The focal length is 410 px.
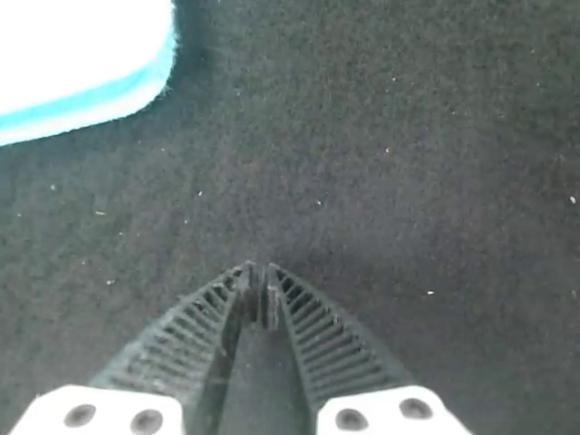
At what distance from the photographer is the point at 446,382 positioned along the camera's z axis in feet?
0.455

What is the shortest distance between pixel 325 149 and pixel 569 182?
8.7 centimetres

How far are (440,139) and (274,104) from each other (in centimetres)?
6.1

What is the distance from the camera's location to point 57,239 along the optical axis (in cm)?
14.3

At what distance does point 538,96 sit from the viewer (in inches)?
5.84

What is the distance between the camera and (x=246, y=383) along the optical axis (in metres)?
0.138

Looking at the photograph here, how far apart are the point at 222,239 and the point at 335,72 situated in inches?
2.86

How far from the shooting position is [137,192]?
14.5cm

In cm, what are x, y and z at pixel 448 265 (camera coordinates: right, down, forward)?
(5.6, 1.8, 14.2)

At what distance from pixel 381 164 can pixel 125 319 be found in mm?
103

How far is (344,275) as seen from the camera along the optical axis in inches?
5.59

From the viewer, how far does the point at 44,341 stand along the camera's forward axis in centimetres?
14.0

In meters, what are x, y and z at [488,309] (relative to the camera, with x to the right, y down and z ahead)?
(0.070, 0.033, 0.141)

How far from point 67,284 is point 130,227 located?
0.028 meters

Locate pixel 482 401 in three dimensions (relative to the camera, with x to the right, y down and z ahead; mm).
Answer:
(66, 63, 138)

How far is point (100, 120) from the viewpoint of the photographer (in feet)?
0.479

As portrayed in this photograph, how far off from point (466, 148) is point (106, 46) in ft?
0.432

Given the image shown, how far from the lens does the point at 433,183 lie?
5.71 inches
